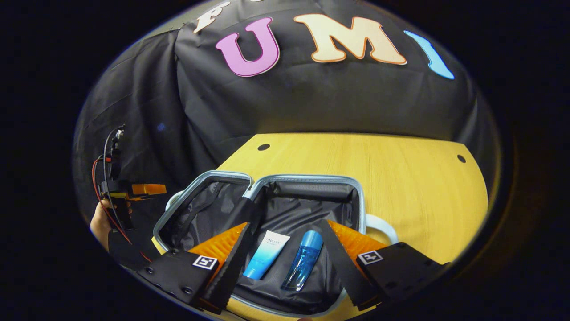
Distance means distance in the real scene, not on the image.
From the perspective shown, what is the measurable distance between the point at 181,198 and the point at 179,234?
0.121 metres

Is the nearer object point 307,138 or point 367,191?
point 367,191

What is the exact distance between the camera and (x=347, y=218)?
10.33 inches

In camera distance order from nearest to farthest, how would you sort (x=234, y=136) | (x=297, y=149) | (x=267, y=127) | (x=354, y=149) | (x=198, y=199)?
1. (x=198, y=199)
2. (x=354, y=149)
3. (x=297, y=149)
4. (x=267, y=127)
5. (x=234, y=136)

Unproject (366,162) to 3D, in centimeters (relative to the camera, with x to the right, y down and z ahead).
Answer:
(25.4, -0.5, 39.9)

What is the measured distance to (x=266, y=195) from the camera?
0.338 metres

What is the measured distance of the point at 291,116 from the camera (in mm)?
574

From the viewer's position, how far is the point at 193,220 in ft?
0.950

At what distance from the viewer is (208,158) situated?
0.794 m

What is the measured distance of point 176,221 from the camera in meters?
0.283

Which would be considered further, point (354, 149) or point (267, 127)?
point (267, 127)

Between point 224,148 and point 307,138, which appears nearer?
point 307,138

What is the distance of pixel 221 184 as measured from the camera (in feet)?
1.278

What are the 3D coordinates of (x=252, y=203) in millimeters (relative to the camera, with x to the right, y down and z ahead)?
(-69, 92, 284)

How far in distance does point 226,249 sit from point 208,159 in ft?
2.735

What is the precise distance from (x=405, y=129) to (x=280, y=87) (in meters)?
0.554

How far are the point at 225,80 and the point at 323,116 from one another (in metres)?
0.481

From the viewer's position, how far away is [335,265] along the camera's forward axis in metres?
0.065

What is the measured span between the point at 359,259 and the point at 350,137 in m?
0.558

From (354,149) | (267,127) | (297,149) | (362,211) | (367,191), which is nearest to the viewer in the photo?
(362,211)

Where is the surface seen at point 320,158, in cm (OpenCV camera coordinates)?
(11.6, -2.1, 46.6)

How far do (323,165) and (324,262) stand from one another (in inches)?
12.37

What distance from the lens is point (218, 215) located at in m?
0.296
